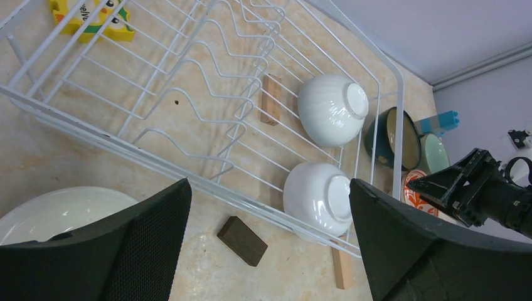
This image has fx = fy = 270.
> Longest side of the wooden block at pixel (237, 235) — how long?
It measures roughly 2.4 inches.
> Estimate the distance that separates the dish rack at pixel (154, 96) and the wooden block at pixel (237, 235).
That's roughly 7.4 inches.
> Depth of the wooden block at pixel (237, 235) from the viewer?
I'd estimate 12.5 inches.
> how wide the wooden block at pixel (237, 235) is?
Somewhere near 1.2 inches.
